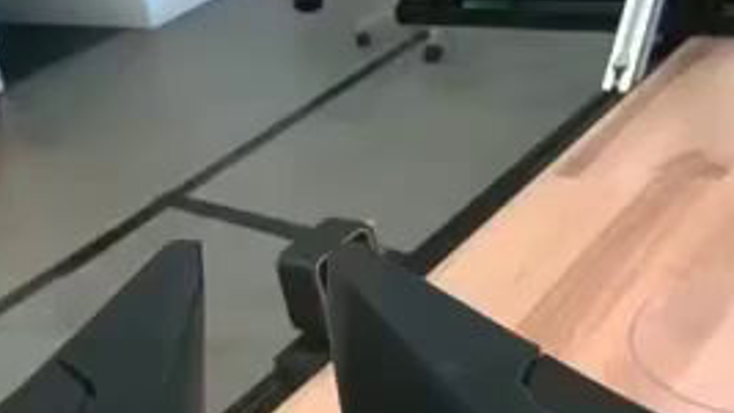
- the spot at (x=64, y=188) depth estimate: 2.91 meters
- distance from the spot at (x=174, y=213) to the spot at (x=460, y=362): 2.57 meters
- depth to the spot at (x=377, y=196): 2.47 meters
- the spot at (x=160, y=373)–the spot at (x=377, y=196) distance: 2.40 meters
